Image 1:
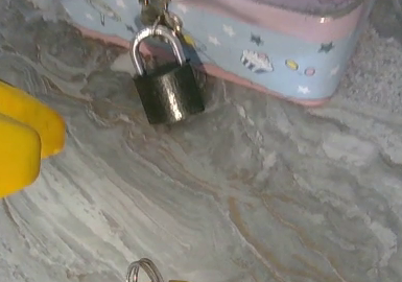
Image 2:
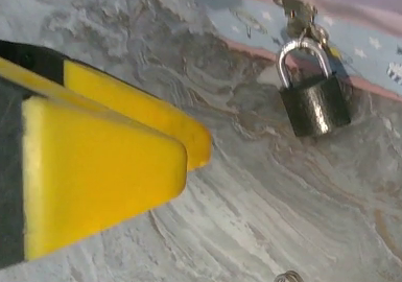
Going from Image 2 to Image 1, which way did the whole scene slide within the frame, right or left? left
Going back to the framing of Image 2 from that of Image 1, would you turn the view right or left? left
